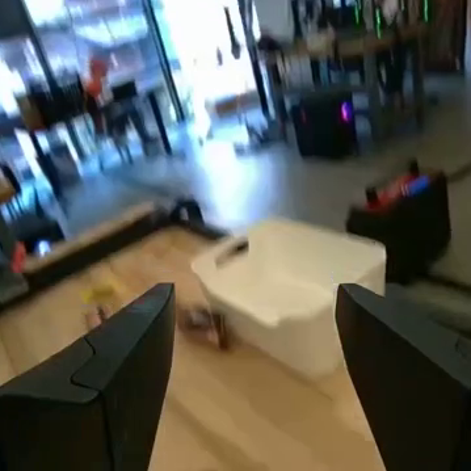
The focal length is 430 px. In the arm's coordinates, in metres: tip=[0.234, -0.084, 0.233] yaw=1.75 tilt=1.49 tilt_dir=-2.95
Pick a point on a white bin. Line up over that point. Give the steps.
White bin: at (294, 295)
Going straight down, the gripper lands: below the picture
Offset right in the picture ≈ 0.015 m
Offset up in the picture ≈ 0.357 m
Picture right, in the arm's axes = (cos(yaw), sin(yaw)) = (cos(1.75), sin(1.75)) = (-0.178, 0.984)
Picture up, in the arm's axes = (-sin(yaw), cos(yaw)) = (-0.984, -0.178)
Move = offset right · picture right + offset up · picture up = 0.015 · (-0.178, 0.984) + 0.357 · (-0.984, -0.178) = (-0.354, -0.049) m
New position = tip + move = (0.234, -0.084) + (-0.354, -0.049) = (-0.120, -0.133) m
Length of the move = √((-0.354)² + (-0.049)²) = 0.357 m
Lined up before moving (within 0.02 m)? 0.357 ≥ 0.02, so no
